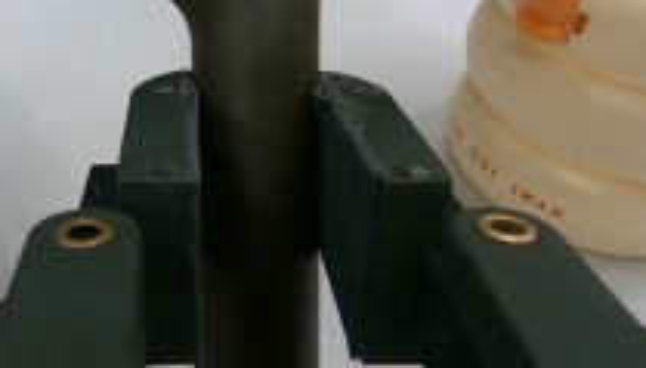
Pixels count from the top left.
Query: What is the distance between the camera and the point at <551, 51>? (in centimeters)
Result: The scene depth at the point at <551, 51> is 20.4 centimeters.
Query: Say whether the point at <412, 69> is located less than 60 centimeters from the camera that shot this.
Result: Yes
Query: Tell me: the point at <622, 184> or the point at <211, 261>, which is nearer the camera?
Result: Weighing the point at <622, 184> against the point at <211, 261> for camera distance, the nearer is the point at <211, 261>.
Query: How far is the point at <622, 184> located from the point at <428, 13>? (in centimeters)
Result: The 3D distance between the point at <622, 184> and the point at <428, 13> comes to 16.0 centimeters.
